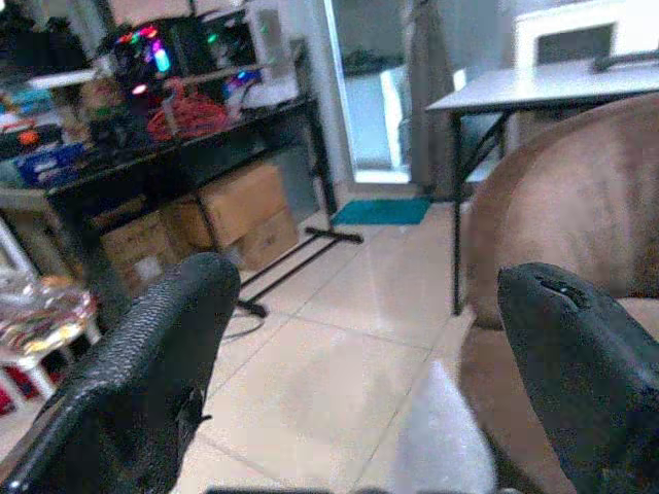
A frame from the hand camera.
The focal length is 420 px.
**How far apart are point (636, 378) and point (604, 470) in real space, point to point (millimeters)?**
17 mm

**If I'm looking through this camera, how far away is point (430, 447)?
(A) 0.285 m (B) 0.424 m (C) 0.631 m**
C

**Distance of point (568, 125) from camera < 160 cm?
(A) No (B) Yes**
B

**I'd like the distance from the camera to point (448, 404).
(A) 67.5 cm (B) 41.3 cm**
A

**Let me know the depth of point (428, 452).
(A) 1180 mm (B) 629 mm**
B

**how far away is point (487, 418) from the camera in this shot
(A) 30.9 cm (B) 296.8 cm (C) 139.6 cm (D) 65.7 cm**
D

